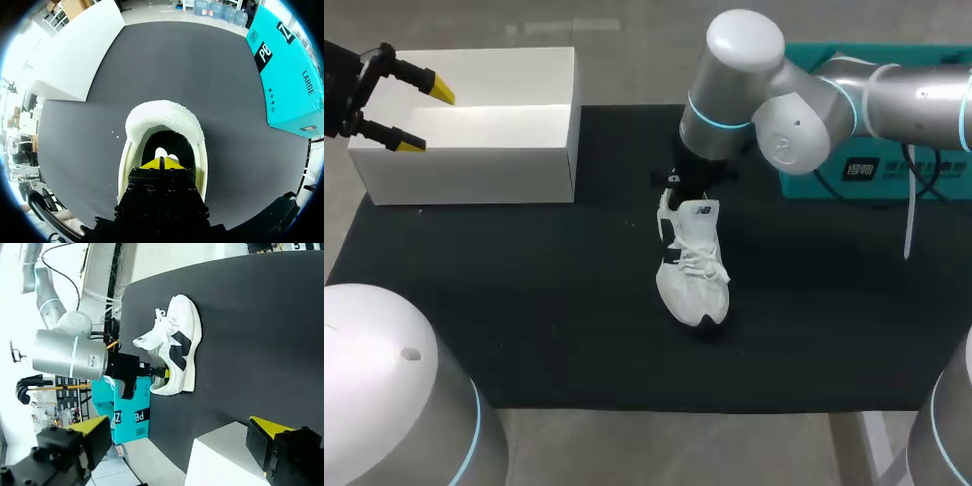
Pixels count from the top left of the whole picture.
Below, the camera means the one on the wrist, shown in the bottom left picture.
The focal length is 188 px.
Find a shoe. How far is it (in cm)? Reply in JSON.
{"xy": [176, 345], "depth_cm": 49.7}
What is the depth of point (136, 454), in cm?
270.2
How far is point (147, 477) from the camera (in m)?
2.472
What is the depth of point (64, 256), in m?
2.579
